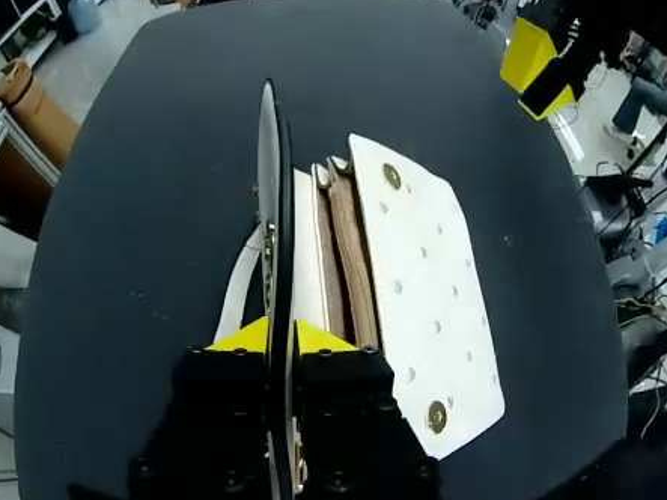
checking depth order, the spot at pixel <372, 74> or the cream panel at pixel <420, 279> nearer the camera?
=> the cream panel at pixel <420, 279>
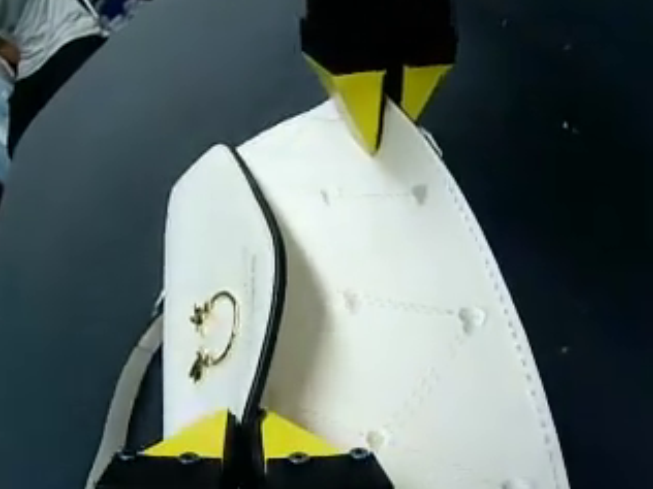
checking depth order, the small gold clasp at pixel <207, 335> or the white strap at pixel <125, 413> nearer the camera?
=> the small gold clasp
